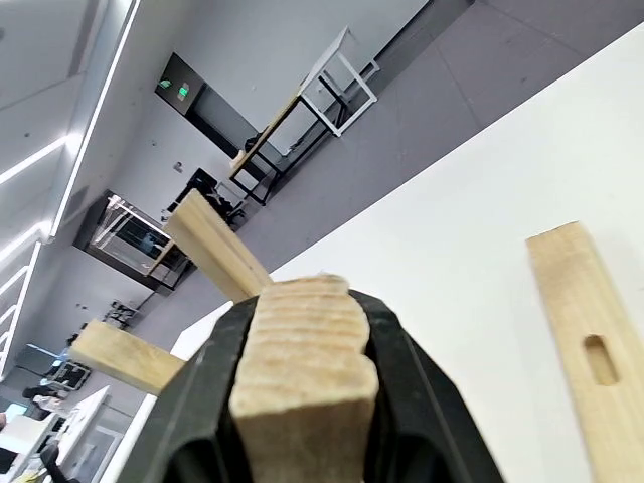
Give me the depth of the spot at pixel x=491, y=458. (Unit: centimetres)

~5.5 centimetres

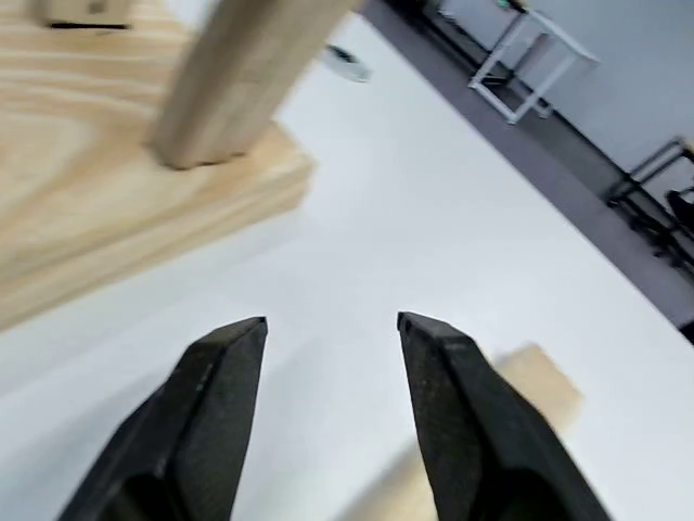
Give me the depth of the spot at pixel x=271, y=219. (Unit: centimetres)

~17.5 centimetres

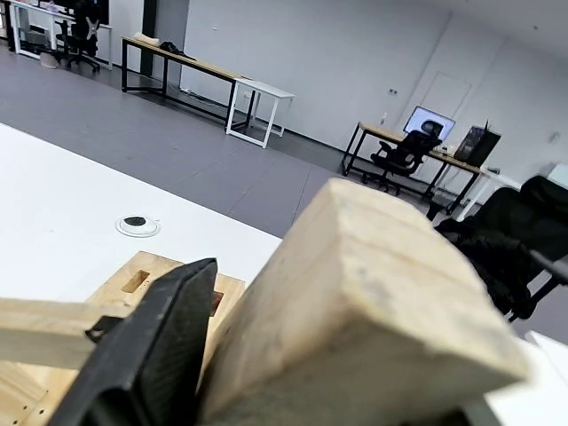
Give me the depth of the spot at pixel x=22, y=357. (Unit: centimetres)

~7.8 centimetres

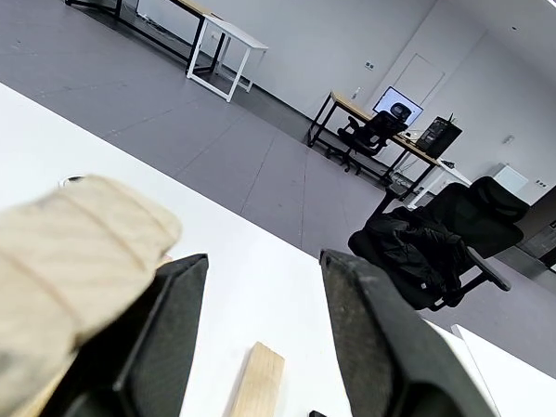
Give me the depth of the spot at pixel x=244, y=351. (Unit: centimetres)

~29.4 centimetres

